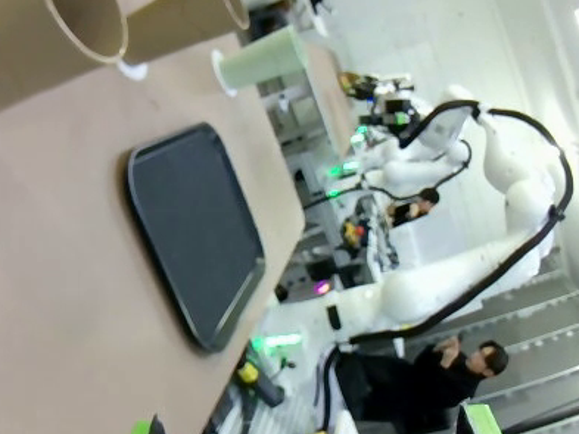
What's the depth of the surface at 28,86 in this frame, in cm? about 28.3 centimeters
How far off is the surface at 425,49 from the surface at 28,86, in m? about 5.174 meters
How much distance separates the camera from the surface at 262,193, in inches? about 41.2 inches
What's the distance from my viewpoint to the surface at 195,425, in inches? about 21.8 inches
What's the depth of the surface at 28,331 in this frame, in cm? about 37.1 centimeters
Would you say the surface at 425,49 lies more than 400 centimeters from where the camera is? yes
